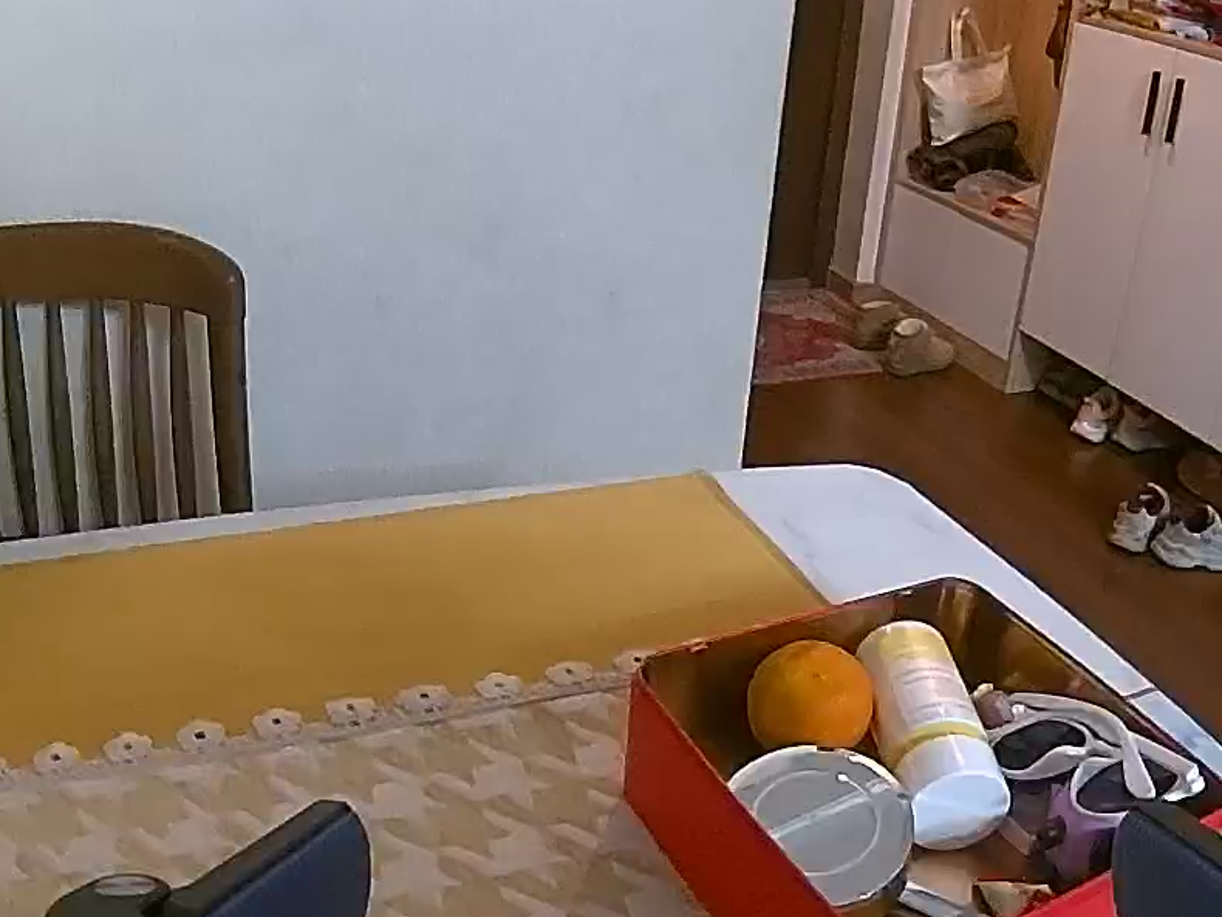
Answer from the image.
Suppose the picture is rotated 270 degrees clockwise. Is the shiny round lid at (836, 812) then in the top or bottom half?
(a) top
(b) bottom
a
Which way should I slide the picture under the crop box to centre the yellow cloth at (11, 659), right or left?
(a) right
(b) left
a
